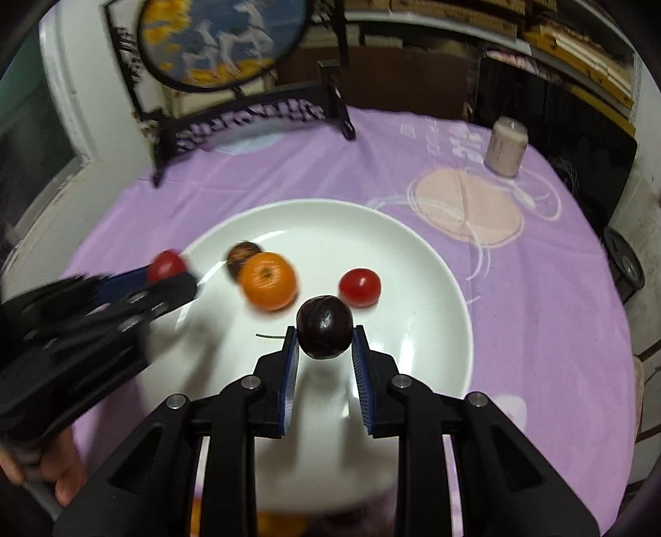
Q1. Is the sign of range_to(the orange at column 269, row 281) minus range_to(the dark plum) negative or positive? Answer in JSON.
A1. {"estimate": "positive"}

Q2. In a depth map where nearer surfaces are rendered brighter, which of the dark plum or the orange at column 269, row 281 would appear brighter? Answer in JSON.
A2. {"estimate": "the dark plum"}

